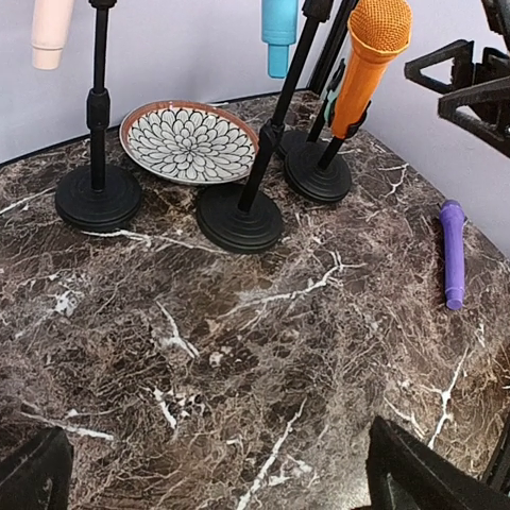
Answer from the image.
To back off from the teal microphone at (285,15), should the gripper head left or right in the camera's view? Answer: left
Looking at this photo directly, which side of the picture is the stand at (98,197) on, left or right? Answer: left
